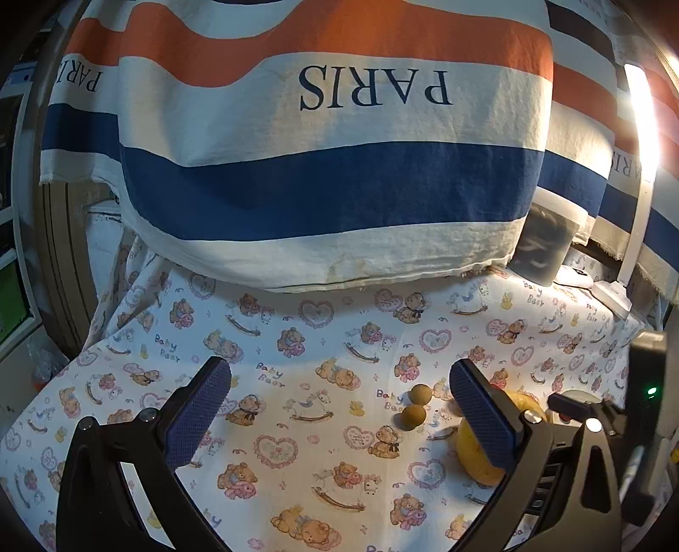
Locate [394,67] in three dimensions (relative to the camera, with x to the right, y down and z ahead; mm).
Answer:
(43, -166, 146)

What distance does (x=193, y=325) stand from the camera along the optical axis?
26.0cm

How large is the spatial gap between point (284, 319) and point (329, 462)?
14.9 centimetres

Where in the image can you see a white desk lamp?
(646,142)

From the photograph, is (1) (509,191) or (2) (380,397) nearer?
(1) (509,191)

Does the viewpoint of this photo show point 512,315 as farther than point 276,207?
Yes

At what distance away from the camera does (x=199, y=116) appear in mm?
151

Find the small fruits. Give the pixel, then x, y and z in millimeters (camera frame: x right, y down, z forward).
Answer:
[416, 409], at (75, 120, 220)

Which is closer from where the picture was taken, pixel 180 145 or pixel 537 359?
pixel 180 145

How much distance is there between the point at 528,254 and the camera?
0.242 metres

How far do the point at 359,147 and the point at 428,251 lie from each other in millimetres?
94

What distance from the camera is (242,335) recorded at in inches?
10.58

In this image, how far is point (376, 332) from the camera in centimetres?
26.8

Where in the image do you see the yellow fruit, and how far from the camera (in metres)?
(478,459), 0.151 metres

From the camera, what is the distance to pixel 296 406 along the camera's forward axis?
22.6cm

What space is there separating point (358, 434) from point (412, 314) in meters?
0.129

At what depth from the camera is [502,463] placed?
0.181 ft

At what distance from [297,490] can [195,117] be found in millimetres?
297

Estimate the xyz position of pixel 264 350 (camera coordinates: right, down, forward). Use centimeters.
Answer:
(-8.1, 7.3, 27.2)

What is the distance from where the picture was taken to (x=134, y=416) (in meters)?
0.165
